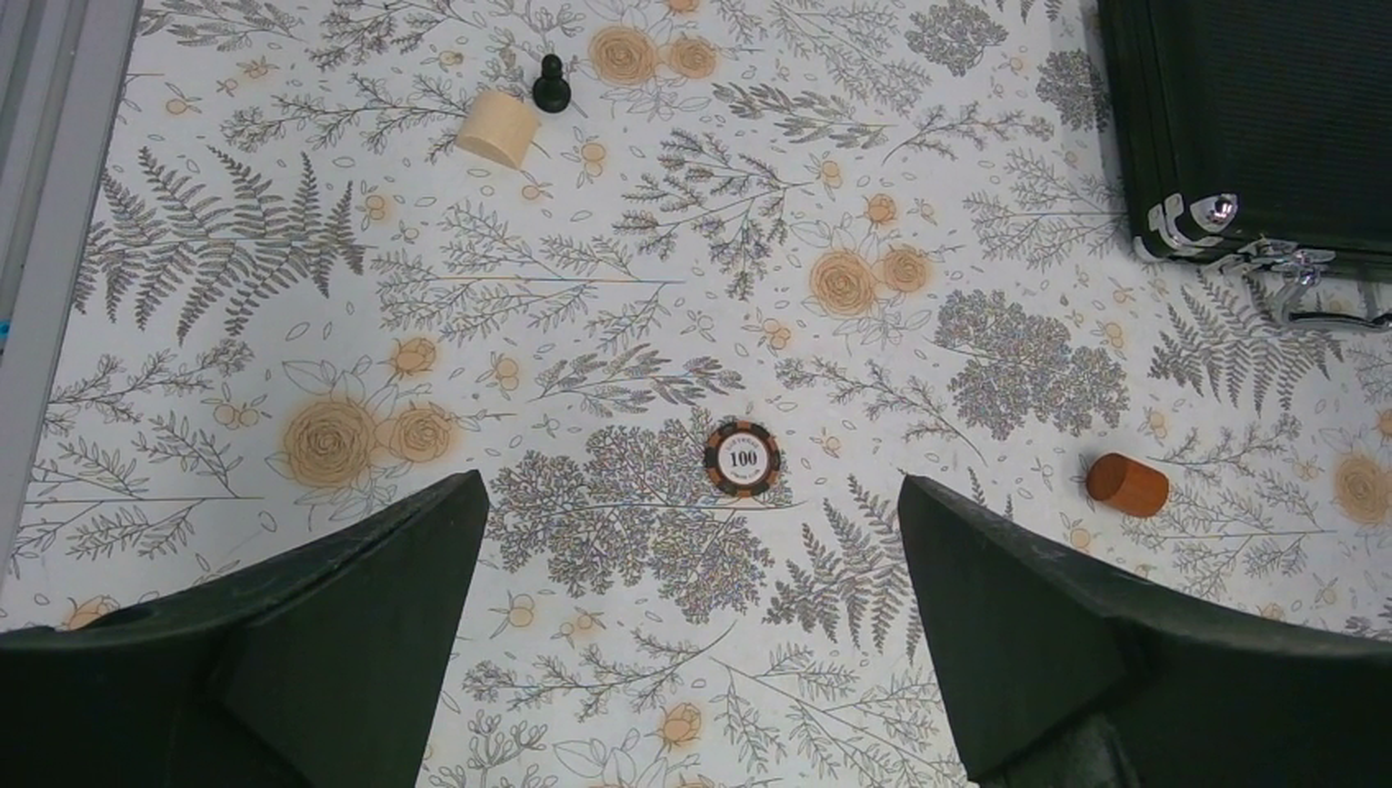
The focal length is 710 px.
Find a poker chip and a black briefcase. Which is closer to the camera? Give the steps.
Poker chip: pixel (741, 455), depth ≈ 36.6 cm
Black briefcase: pixel (1250, 77), depth ≈ 41.0 cm
Compare the depths: 36.6 < 41.0
Closer to the camera: poker chip
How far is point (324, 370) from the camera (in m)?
0.336
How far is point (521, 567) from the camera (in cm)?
33.6
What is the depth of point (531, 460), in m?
0.347
